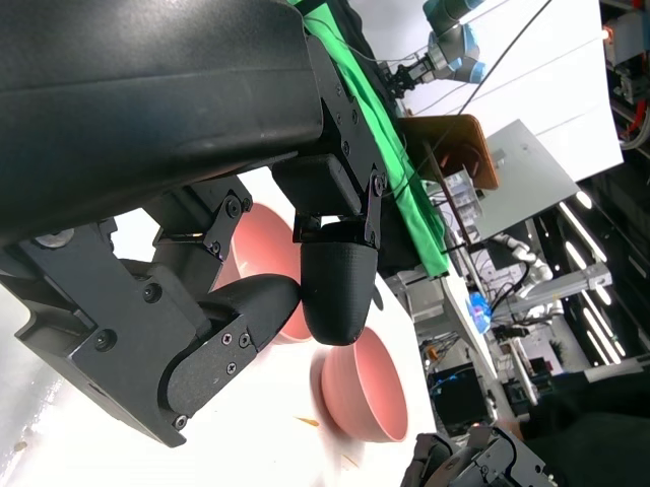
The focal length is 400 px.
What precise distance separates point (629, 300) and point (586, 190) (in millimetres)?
1301

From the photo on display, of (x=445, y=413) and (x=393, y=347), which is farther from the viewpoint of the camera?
(x=445, y=413)

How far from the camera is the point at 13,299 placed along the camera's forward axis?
0.611ft

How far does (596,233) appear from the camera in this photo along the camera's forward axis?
14.974 ft

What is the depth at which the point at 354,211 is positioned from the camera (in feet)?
0.435

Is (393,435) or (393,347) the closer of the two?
(393,435)

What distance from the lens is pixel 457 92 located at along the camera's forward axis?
1878mm

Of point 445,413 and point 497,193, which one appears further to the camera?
point 445,413

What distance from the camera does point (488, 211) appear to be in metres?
1.566

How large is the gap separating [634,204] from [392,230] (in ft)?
13.064

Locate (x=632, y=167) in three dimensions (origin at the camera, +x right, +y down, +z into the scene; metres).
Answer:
(2.853, -0.718, 3.770)

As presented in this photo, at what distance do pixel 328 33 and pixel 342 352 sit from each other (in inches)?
27.42

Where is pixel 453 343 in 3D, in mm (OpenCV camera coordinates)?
(944, 770, 3091)

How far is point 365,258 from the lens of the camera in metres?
0.137

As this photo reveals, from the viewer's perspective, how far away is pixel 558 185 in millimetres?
1445

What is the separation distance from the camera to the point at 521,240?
8.840 feet

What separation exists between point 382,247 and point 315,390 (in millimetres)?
759
